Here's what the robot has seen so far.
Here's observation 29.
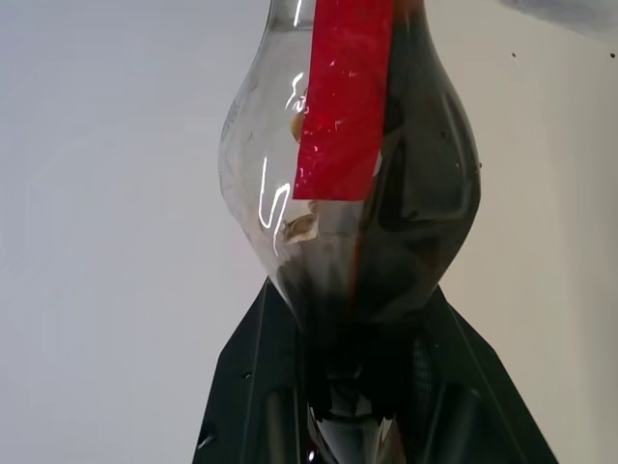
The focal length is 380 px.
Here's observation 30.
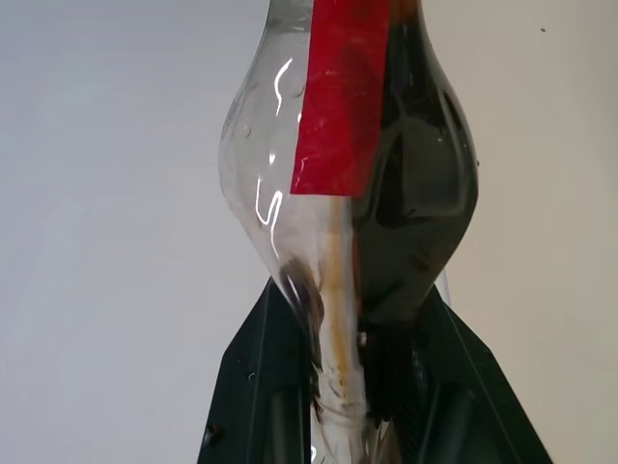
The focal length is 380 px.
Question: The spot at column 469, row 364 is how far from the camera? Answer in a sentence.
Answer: I'd say 65 millimeters.

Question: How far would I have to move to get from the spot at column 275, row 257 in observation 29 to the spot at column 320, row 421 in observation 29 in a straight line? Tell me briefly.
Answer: approx 36 millimeters

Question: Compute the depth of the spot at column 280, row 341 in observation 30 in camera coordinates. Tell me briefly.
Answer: Close to 67 millimeters.

